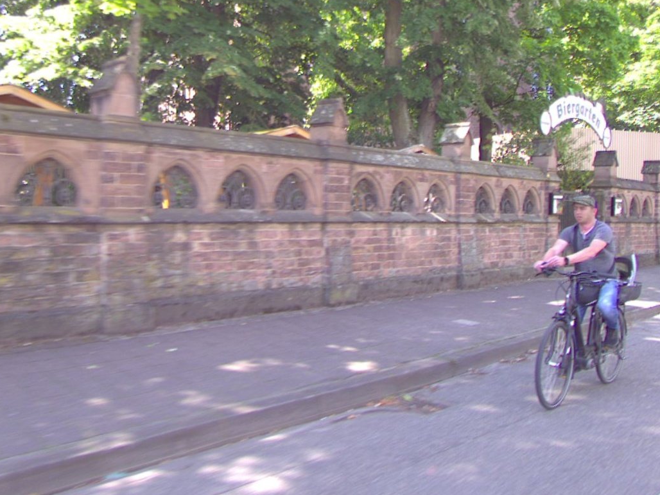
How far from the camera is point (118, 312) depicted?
643 cm

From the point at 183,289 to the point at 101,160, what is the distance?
68.2 inches

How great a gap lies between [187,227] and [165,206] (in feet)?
1.14

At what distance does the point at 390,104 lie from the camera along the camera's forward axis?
14.9 metres

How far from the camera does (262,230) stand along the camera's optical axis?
27.0 ft

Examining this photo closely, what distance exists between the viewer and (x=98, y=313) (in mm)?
6404

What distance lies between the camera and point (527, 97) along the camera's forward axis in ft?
68.4

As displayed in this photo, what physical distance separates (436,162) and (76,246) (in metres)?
6.75

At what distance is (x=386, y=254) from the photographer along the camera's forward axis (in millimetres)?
10150

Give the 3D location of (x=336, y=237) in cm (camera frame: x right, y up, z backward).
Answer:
(7, 14, -915)

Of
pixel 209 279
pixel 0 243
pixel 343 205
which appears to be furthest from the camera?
pixel 343 205

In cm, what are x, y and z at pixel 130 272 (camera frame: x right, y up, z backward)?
(-213, -26, -661)

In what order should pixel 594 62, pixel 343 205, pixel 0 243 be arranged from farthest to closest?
1. pixel 594 62
2. pixel 343 205
3. pixel 0 243

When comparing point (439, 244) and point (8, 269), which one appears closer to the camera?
point (8, 269)

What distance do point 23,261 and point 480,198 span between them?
888cm

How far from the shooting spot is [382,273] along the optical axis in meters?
10.1

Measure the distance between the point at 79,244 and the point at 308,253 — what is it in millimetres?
3410

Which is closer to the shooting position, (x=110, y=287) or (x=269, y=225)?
(x=110, y=287)

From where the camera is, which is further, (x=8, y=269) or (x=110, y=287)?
(x=110, y=287)

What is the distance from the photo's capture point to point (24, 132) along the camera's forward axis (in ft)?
19.0

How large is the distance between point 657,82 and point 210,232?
27076 mm

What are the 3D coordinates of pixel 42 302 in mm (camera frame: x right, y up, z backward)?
(-2822, -524, -5979)

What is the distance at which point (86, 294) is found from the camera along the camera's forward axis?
20.8 ft
